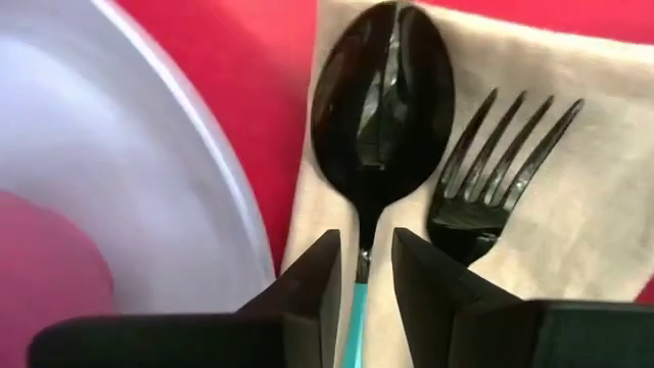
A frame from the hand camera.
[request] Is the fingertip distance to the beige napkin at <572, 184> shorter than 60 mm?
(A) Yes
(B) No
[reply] B
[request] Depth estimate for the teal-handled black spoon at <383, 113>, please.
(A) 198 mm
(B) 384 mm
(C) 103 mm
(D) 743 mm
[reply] C
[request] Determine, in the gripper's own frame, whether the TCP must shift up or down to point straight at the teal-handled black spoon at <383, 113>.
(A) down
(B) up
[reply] B
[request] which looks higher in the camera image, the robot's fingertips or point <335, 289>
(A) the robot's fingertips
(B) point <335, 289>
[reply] A
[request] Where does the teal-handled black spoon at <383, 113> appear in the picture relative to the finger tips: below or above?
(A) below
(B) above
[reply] B
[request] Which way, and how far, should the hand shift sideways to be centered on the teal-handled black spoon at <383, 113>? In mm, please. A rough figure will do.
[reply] Right: 5 mm
